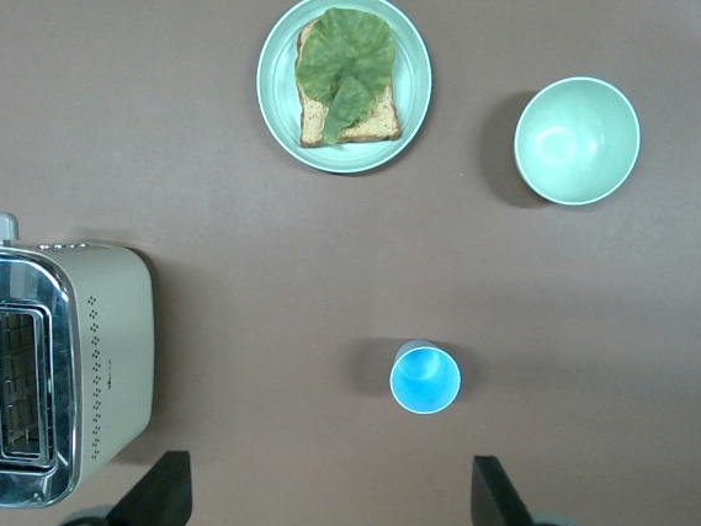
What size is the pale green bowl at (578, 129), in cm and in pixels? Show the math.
True size ≈ 13.5 cm
Edge pixels: (534, 97), (620, 184)
Size in the image = √((620 - 534)² + (184 - 97)²) = 122 px
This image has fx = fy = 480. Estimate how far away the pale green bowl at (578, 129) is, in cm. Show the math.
Distance = focal length × true size / size in the image = 480 × 13.5 / 122 = 53.1 cm
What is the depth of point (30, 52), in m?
0.564
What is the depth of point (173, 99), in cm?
56.9
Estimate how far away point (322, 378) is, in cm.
61.5
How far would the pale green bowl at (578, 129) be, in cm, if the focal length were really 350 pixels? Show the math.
Distance = focal length × true size / size in the image = 350 × 13.5 / 122 = 38.7 cm
